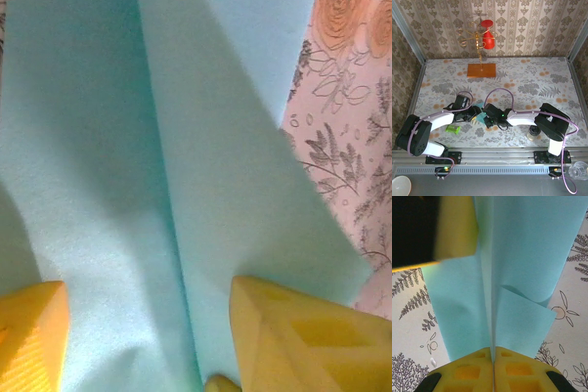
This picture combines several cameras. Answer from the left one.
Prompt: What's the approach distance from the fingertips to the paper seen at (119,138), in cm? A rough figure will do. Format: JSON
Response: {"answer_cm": 2}

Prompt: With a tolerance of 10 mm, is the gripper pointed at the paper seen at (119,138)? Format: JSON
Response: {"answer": false}

